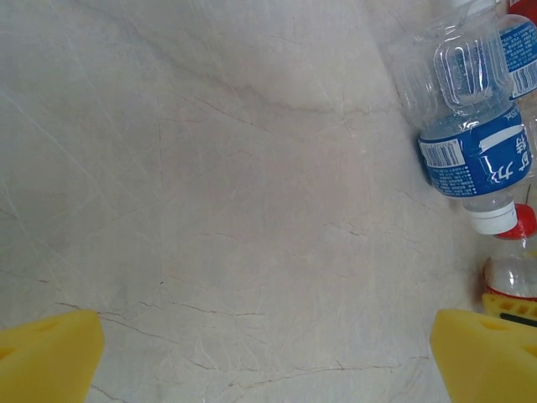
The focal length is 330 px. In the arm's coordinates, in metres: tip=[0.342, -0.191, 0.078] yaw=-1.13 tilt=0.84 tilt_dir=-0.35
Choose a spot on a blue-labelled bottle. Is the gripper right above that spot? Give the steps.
Blue-labelled bottle: at (474, 143)
Spot straight below the gripper: (180, 297)
Error right in the picture ~ 0.170 m
Error up in the picture ~ 0.081 m
Picture right, in the arm's axes = (cos(yaw), sin(yaw)) = (cos(-1.13), sin(-1.13)) = (0.427, -0.904)
Picture up, in the arm's axes = (-sin(yaw), cos(yaw)) = (0.904, 0.427)
Move = error right * picture right + error up * picture up = 0.170 * (0.427, -0.904) + 0.081 * (0.904, 0.427) = (0.146, -0.119) m
Goal = tip + move = (0.342, -0.191) + (0.146, -0.119) = (0.488, -0.310) m
Distance to move = sqrt(0.146**2 + (-0.119)**2) = 0.188 m
Lined up (within 0.02 m)? 0.188 >= 0.02, so no
